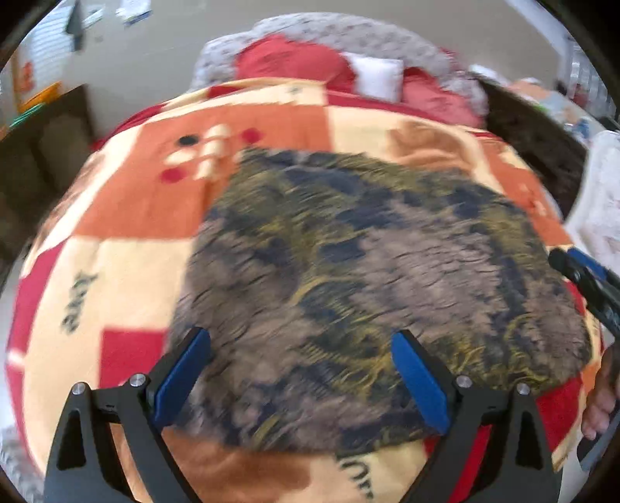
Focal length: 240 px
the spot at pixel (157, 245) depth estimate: 178 mm.
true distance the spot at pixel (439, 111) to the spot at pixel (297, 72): 547 mm.
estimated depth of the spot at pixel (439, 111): 646 mm.
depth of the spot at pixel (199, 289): 129 mm.
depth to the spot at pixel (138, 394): 58 mm.
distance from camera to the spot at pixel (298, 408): 109 mm.
